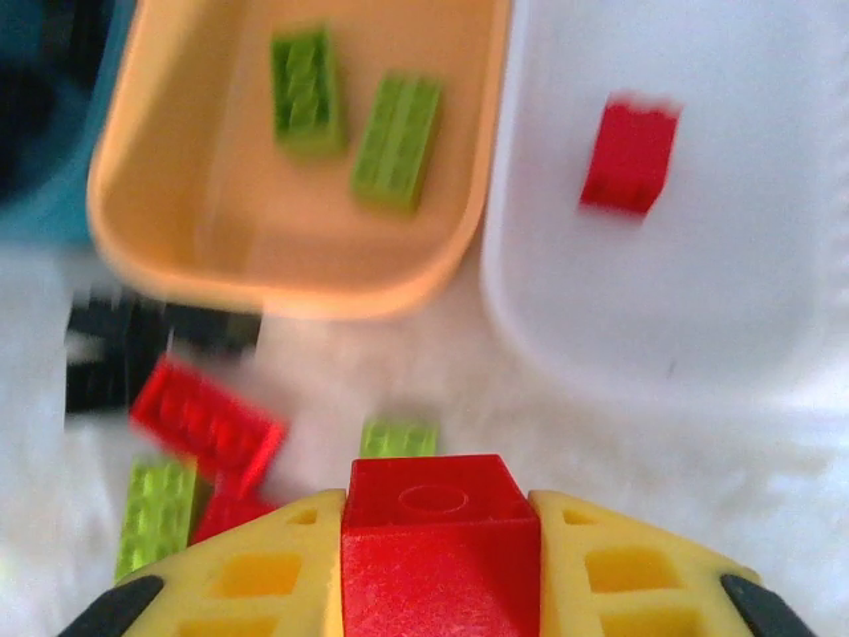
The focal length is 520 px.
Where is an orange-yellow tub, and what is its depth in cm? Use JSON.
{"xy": [240, 226], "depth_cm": 27.0}
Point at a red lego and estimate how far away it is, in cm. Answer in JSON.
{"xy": [441, 559], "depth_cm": 7.0}
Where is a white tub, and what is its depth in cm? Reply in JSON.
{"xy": [743, 239], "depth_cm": 23.9}
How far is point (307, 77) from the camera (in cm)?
26.0
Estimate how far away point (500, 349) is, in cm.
24.4
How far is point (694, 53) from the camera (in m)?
0.261
